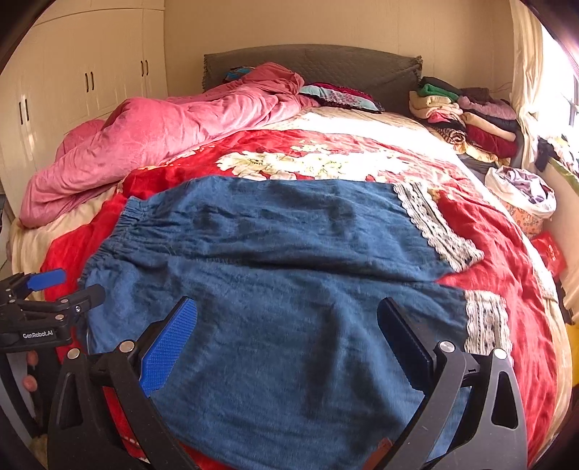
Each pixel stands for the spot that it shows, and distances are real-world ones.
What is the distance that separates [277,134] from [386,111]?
1423 mm

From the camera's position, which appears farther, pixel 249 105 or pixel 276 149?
pixel 249 105

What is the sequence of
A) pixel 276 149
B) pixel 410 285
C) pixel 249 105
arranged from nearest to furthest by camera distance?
pixel 410 285
pixel 276 149
pixel 249 105

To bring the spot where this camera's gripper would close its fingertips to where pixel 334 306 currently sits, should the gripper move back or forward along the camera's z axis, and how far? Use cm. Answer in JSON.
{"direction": "forward", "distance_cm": 4.7}

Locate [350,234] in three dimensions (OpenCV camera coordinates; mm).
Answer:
(75, -4, 260)

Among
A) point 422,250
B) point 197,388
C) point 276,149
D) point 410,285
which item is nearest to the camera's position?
point 197,388

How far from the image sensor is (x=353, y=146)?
0.558 metres

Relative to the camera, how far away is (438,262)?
22.3cm

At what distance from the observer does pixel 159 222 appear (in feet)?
0.850

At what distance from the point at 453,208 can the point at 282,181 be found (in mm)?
293

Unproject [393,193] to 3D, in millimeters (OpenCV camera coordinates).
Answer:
(183, -76, 347)

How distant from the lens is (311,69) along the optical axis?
154.1 centimetres

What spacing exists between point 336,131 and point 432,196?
1.555 feet

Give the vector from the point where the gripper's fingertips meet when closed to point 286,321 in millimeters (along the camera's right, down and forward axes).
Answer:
(-2, 32, 44)

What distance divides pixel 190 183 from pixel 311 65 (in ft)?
6.283

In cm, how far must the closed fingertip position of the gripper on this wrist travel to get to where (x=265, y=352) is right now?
6.3

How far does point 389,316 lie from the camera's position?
0.309 feet

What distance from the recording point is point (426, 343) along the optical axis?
0.217ft

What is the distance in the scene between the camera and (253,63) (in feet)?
5.316

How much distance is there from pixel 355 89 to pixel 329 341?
79.38 inches

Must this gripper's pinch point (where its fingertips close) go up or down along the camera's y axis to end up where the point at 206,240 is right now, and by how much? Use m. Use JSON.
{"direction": "up", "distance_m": 0.034}

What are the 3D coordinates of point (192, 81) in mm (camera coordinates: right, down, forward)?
(-1129, -1856, 1969)

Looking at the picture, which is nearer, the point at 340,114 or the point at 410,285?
the point at 410,285

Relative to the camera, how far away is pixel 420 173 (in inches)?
16.77

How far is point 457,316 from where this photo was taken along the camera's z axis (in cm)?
16.0

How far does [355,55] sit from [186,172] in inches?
76.23

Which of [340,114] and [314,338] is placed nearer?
[314,338]
